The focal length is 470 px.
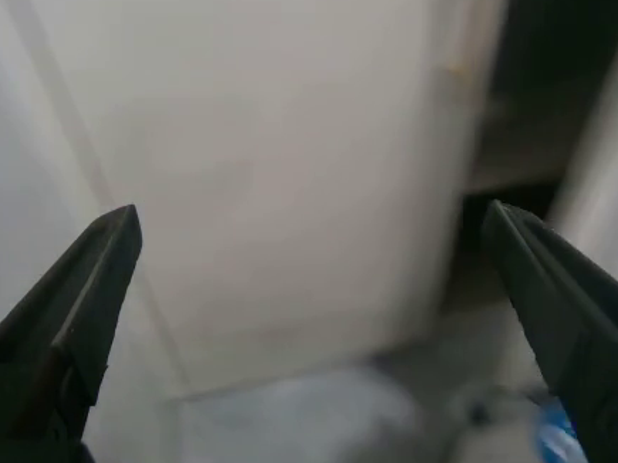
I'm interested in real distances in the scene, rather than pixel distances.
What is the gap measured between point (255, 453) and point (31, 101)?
2.042ft

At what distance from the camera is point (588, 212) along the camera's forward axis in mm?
688

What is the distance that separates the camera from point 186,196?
18.59 inches

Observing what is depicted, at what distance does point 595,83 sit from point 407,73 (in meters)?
0.24

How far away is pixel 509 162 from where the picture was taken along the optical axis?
22.60 inches

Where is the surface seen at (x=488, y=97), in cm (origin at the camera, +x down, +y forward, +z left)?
(-14.2, 50.0, -18.9)

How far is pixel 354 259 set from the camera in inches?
24.27

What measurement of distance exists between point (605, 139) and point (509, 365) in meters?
0.45

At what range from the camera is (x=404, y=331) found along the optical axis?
0.78 meters

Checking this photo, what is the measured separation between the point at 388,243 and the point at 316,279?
10.7 cm

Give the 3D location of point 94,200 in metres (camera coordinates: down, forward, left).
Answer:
(-0.030, 0.442, 0.212)

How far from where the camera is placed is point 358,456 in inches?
29.47

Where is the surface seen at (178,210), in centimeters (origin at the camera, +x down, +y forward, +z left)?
(-2.2, 48.0, 13.8)

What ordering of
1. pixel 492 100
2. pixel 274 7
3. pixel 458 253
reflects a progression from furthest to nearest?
pixel 458 253 → pixel 492 100 → pixel 274 7

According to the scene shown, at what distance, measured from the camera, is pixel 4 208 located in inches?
12.23

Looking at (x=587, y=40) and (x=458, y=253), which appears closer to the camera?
(x=587, y=40)

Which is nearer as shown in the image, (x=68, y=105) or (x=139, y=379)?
(x=68, y=105)

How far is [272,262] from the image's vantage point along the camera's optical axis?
22.63 inches

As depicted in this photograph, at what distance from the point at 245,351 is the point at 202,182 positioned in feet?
1.06

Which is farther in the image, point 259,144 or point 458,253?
point 458,253

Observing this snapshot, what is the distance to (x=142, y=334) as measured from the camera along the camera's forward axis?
59.6cm

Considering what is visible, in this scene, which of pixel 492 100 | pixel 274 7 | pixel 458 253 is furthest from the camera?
pixel 458 253

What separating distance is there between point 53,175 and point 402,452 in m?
0.67
